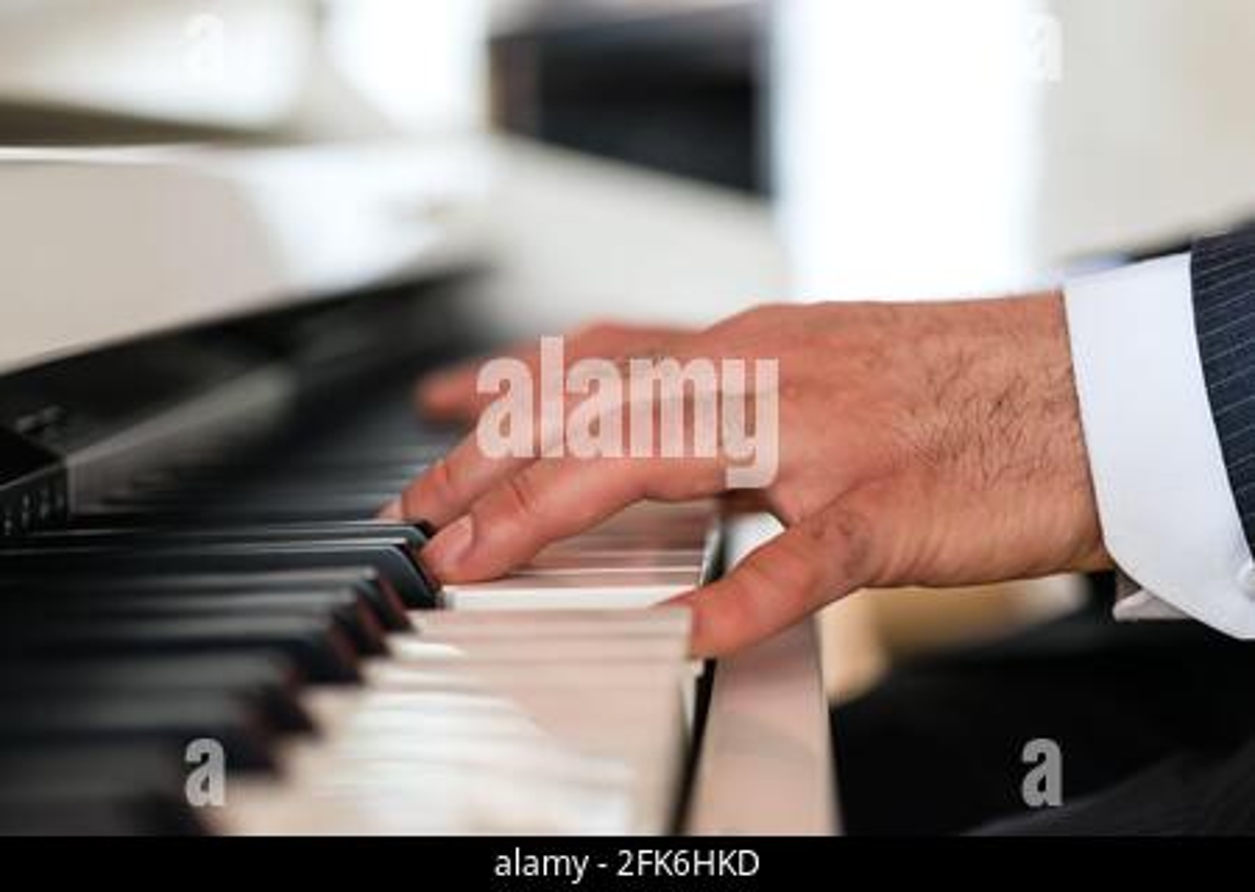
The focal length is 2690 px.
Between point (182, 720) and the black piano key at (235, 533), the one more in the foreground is point (182, 720).
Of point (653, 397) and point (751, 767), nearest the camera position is point (751, 767).
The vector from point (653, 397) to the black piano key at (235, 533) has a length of 0.105 m.
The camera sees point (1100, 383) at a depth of 0.673 m.
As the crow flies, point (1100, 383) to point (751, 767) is 0.200 m.
